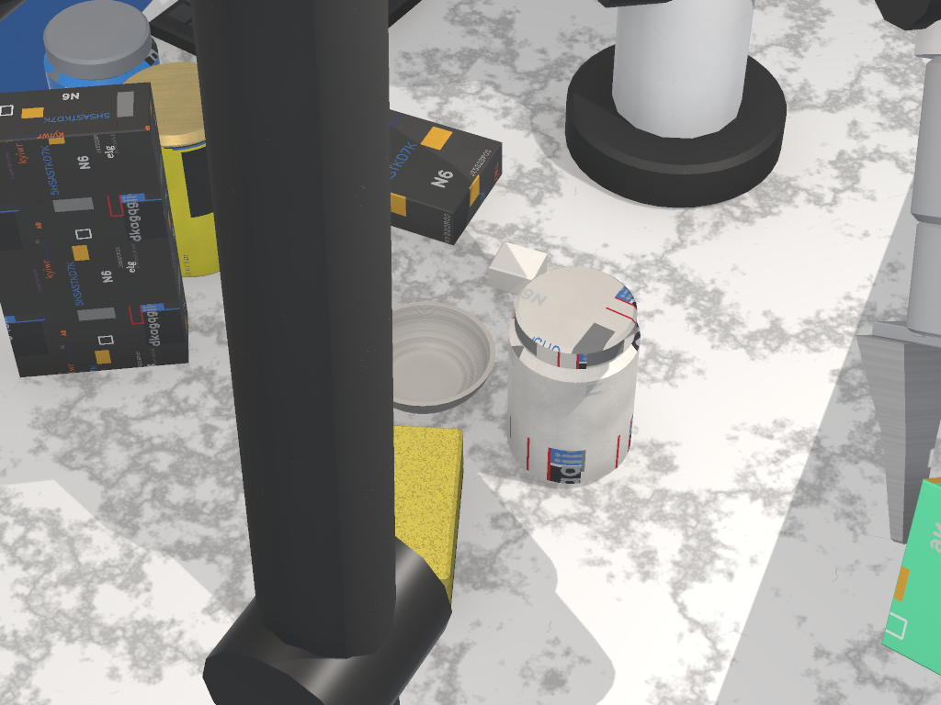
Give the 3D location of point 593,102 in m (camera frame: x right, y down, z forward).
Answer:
(0.077, -0.157, 1.166)

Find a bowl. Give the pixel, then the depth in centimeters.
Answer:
[437,356], 105.8 centimeters

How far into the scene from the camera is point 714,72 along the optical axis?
1110 mm

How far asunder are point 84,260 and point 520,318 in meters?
0.24

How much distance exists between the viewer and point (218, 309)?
109.0 centimetres

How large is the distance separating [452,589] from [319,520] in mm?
351

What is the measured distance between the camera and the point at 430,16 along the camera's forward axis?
1286 millimetres

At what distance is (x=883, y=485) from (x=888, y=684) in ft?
0.42

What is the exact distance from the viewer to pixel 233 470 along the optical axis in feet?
3.30

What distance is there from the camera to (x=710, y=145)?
113.7cm

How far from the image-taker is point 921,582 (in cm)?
73.9

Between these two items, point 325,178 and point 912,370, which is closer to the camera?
point 325,178

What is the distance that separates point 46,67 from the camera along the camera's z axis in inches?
43.84

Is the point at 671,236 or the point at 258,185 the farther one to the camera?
the point at 671,236

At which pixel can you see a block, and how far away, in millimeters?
(515, 267), 1090 millimeters

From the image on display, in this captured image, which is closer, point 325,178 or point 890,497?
point 325,178

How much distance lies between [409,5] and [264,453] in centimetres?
74.7

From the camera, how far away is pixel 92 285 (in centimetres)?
100.7

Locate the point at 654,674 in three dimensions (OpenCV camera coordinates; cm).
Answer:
(9.1, 15.9, 91.6)
